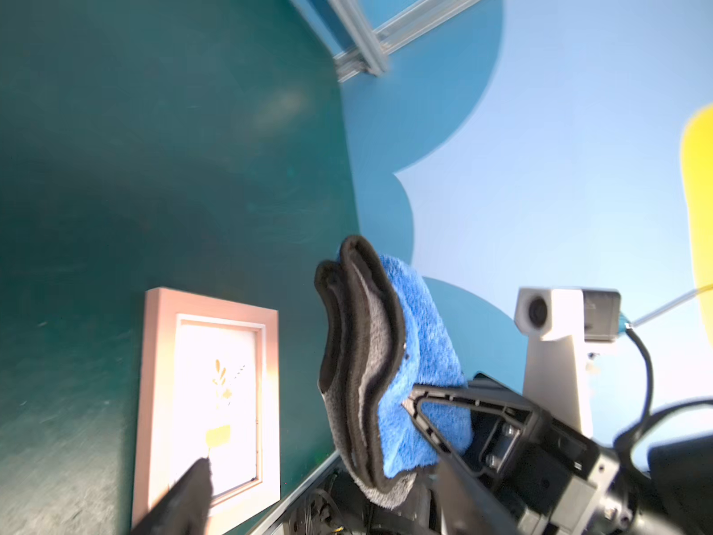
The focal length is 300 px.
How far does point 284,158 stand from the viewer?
421 millimetres

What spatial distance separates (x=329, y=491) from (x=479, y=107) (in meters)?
0.631

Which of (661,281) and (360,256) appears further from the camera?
(661,281)

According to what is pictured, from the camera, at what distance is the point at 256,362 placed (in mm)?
319

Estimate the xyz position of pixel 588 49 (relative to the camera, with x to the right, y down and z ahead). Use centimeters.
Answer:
(35.7, -31.8, 51.5)

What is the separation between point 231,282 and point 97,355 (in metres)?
0.132

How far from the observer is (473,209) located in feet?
1.874

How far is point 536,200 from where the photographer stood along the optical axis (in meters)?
0.540

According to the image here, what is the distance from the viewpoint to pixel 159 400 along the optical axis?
0.696 feet

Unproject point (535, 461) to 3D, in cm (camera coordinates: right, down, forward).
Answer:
(10.9, 11.2, 19.3)

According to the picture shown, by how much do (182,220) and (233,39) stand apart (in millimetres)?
243

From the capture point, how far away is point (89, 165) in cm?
20.2

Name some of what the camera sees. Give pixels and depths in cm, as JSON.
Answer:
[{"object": "cloth", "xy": [421, 352], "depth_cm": 19.8}]

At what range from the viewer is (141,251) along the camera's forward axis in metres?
0.226

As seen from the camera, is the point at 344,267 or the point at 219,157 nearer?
the point at 344,267

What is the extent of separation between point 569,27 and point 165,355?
71.1cm

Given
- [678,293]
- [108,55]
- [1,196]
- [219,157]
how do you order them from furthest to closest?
[678,293] → [219,157] → [108,55] → [1,196]

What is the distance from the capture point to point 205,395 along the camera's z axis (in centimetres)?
25.9
